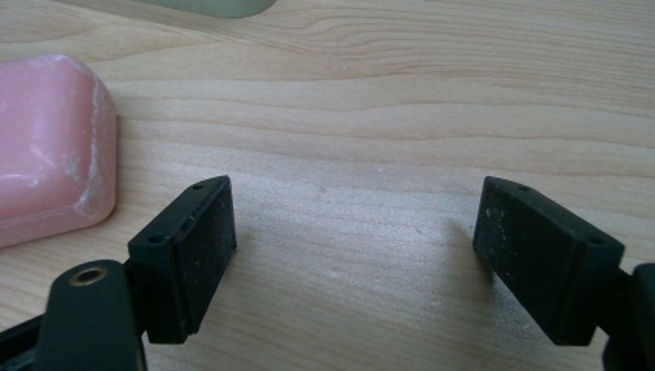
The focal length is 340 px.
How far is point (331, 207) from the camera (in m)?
0.110
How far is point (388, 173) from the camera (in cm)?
11.6
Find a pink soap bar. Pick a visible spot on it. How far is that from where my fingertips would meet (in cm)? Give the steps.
Where the fingertips would meet: at (353, 204), depth ≈ 11.2 cm
Pink soap bar: at (57, 115), depth ≈ 9.4 cm
Ahead = object depth − fingertip depth = 9.4 − 11.2 = -1.8 cm
Right of the fingertips ≈ -8.4 cm
Down from the fingertips ≈ -2.6 cm
Straight-line distance = √(ahead² + right² + down²) = √((-1.8)² + (-8.4)² + (-2.6)²) = 9.0 cm
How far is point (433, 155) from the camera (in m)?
0.119
